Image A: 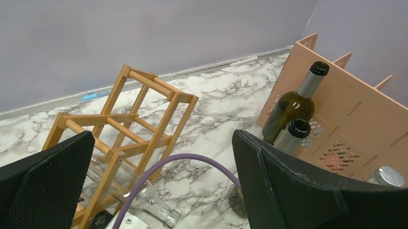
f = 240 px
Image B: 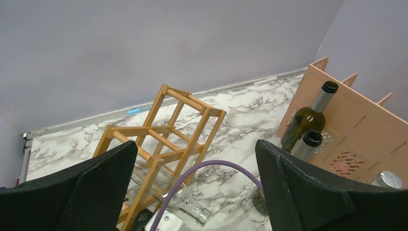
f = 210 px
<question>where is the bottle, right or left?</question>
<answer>right</answer>
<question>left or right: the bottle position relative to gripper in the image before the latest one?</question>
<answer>right</answer>
